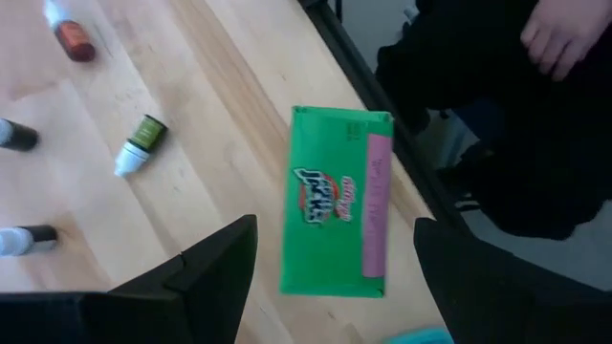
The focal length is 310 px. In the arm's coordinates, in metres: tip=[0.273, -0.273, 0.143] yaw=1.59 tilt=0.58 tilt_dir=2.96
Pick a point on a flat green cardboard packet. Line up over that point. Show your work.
Flat green cardboard packet: pixel (337, 202)
Going straight down, the gripper lands at: (334, 229)
Gap right in the image ≈ 0.001 m
Gap up in the image ≈ 0.010 m
Image right, in the arm's axes = (cos(yaw), sin(yaw)) = (cos(1.59), sin(1.59)) = (-0.019, 1.000)
Image up, in the arm's axes = (-sin(yaw), cos(yaw)) = (-1.000, -0.019)
Move = gap right × image right + gap up × image up = 0.001 × (-0.019, 1.000) + 0.010 × (-1.000, -0.019) = (-0.010, 0.001) m
New position = tip + move = (0.273, -0.273) + (-0.010, 0.001) = (0.263, -0.272) m
Distance to move = √((-0.010)² + 0.001²) = 0.010 m
Already lined up (within 0.02 m)? 0.010 < 0.02, so yes
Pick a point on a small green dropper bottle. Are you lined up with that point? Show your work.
Small green dropper bottle: pixel (140, 142)
Going straight down, the gripper lands at: (334, 229)
Gap right in the image ≈ -0.116 m
Gap up in the image ≈ 0.063 m
Image right, in the arm's axes = (cos(yaw), sin(yaw)) = (cos(1.59), sin(1.59)) = (-0.019, 1.000)
Image up, in the arm's axes = (-sin(yaw), cos(yaw)) = (-1.000, -0.019)
Move = gap right × image right + gap up × image up = -0.116 × (-0.019, 1.000) + 0.063 × (-1.000, -0.019) = (-0.061, -0.117) m
New position = tip + move = (0.273, -0.273) + (-0.061, -0.117) = (0.212, -0.390) m
Distance to move = √((-0.061)² + (-0.117)²) = 0.132 m
Lined up (within 0.02 m)? 0.132 ≥ 0.02, so no
